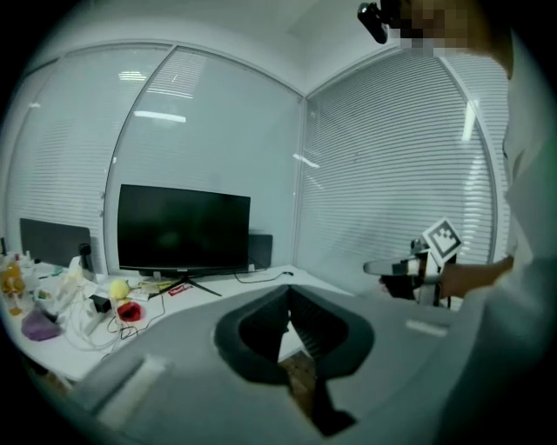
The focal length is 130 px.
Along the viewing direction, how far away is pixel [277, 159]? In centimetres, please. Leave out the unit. 88.4
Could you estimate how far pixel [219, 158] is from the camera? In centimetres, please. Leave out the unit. 66.6
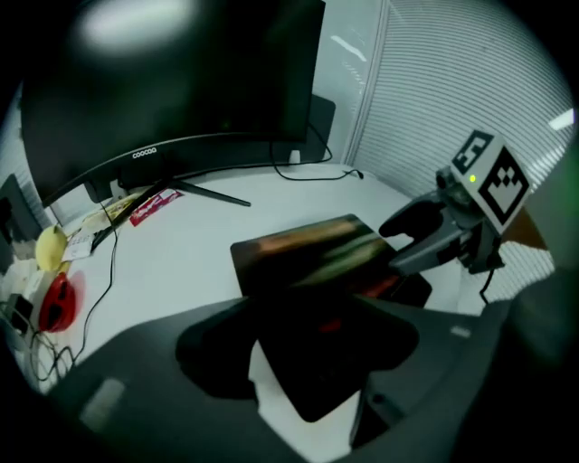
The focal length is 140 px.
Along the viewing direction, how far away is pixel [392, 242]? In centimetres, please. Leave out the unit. 22.5
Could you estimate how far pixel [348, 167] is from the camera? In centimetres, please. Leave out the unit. 60.2
